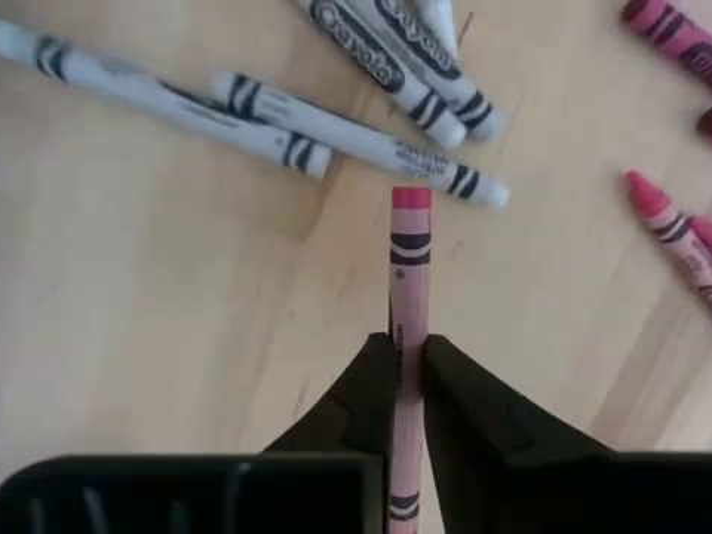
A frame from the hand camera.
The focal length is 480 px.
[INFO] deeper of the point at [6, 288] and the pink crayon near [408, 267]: point at [6, 288]
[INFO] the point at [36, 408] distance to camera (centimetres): 13.9
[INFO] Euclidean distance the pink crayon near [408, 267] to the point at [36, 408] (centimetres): 11.8
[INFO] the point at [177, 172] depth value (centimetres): 12.6
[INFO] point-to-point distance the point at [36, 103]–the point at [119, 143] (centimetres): 2.1
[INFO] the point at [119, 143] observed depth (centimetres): 12.3
